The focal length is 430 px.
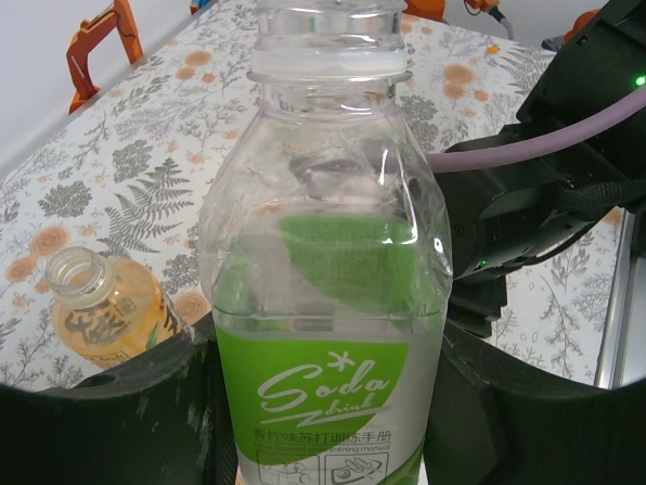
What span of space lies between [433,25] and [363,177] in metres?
0.737

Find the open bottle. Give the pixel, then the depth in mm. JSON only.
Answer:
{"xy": [330, 258], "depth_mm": 78}

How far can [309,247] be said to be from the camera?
7.8 cm

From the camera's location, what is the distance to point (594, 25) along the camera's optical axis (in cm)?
20.4

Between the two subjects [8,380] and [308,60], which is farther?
[8,380]

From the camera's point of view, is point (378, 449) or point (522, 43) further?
point (522, 43)

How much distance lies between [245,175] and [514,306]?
16.05 inches

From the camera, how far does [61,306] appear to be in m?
0.237

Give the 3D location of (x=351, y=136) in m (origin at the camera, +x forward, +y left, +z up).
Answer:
(0.080, -0.005, 0.020)

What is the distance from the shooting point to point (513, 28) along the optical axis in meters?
0.732

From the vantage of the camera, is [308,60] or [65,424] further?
[308,60]

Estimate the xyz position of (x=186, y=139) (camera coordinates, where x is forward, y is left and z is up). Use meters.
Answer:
(0.569, 0.182, 0.138)

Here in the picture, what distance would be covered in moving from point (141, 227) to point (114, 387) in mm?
459

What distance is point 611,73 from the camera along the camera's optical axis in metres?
0.198

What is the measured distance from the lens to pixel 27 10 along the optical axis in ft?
1.747

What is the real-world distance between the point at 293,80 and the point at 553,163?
0.179m

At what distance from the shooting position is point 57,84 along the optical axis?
0.603 metres

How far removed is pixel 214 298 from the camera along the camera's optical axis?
0.087 m
